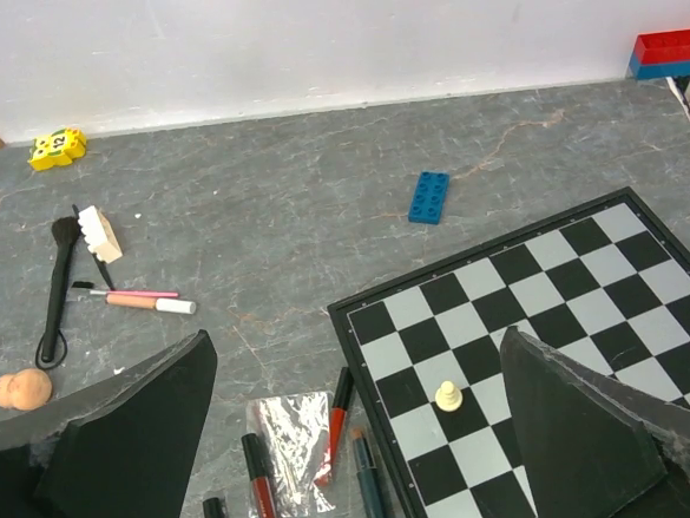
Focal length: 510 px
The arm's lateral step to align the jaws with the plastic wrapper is 0.059 m left.
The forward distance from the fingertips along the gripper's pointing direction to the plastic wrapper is 0.099 m.
